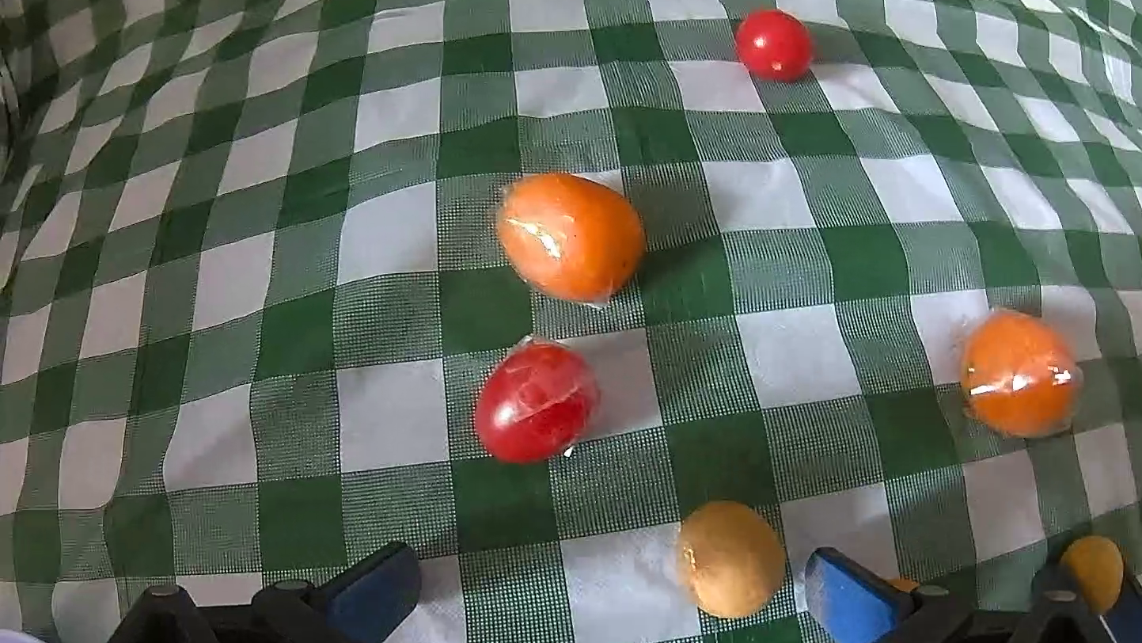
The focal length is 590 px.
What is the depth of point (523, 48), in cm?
19.4
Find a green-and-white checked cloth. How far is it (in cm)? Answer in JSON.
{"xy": [275, 100], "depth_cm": 18.6}
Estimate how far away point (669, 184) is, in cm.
17.6
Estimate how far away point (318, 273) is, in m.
0.162
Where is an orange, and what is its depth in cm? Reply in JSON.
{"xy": [574, 236], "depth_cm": 14.3}
